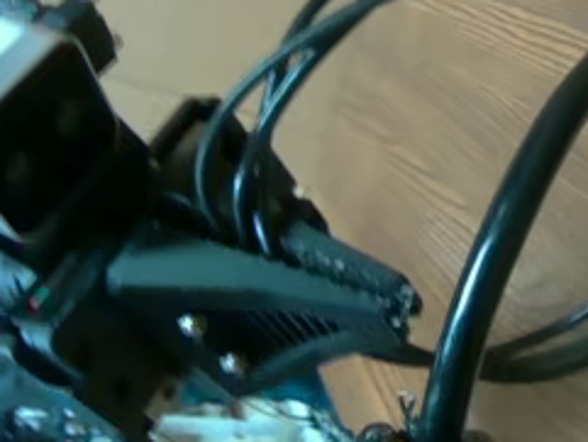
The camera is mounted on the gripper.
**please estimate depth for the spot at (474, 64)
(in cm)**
The camera is 67 cm from the spot at (474, 64).

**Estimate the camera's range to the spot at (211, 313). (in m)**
About 0.23 m from the camera.

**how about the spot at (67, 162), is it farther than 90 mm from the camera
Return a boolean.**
true

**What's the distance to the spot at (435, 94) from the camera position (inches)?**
Roughly 29 in from the viewpoint.

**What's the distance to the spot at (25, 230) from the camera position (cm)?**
Maybe 21 cm.

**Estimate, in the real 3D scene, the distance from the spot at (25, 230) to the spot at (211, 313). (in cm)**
It comes to 5 cm.

